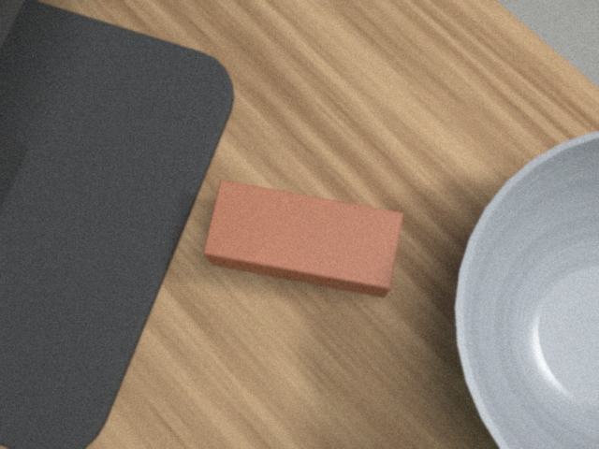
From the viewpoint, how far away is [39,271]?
32.7 centimetres

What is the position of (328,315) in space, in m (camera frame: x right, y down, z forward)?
(0.015, 0.045, 0.328)

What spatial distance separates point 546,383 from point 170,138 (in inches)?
8.70

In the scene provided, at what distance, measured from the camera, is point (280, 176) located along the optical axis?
347 mm

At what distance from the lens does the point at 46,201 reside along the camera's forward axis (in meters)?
0.34

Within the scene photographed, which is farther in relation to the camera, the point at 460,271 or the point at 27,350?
the point at 27,350

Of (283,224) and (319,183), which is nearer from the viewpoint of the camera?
(283,224)

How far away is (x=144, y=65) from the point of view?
354mm

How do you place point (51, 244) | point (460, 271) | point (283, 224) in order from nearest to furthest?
point (460, 271) → point (283, 224) → point (51, 244)

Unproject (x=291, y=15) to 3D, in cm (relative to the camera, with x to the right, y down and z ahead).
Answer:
(-0.4, -11.7, 37.0)

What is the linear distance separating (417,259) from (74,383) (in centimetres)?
17.8

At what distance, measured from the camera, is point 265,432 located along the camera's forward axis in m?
0.32

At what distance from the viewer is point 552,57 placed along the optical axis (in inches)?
14.17

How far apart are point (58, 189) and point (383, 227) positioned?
6.53 inches

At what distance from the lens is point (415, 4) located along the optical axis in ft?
1.21

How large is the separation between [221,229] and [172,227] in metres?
0.04

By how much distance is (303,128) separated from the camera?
35.3 centimetres

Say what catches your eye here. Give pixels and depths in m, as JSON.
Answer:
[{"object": "block", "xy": [303, 238], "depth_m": 0.307}]
